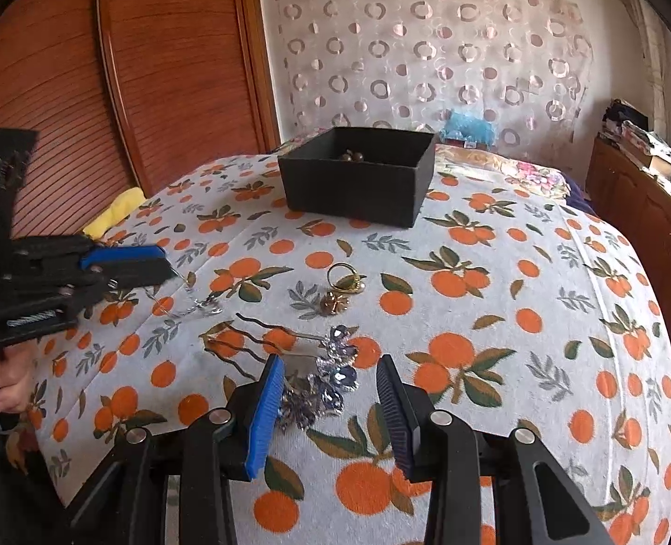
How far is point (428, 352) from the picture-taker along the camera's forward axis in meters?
0.15

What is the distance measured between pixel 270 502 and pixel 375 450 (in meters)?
0.06

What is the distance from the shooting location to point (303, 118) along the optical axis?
2099 millimetres

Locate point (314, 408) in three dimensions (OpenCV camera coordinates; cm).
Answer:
(-1.0, 6.6, 12.9)

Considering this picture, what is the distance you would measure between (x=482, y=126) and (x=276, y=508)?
213.4 cm

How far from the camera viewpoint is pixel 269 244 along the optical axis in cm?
24.2

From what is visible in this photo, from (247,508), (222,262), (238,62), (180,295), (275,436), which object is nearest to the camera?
(247,508)

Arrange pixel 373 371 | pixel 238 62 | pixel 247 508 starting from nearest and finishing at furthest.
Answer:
pixel 247 508
pixel 373 371
pixel 238 62

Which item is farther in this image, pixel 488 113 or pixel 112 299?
pixel 488 113

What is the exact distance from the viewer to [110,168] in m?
0.67

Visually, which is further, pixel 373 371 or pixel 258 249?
pixel 258 249

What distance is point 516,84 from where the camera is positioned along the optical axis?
51.60 inches

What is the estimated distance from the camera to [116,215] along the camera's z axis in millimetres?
539

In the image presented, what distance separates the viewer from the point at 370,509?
92 mm

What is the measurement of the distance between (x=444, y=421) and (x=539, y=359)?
113 mm

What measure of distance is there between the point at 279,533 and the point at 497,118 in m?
2.20

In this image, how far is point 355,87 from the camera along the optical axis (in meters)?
1.80

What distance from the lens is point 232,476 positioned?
0.06 meters

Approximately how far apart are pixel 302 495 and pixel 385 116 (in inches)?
86.74

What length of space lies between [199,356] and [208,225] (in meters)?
0.17

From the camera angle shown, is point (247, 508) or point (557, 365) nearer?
point (247, 508)

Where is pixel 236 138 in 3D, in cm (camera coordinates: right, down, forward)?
(-44.9, -62.5, 117.0)

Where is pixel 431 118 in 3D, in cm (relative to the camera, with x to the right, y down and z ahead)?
(68.3, -110.7, 176.0)
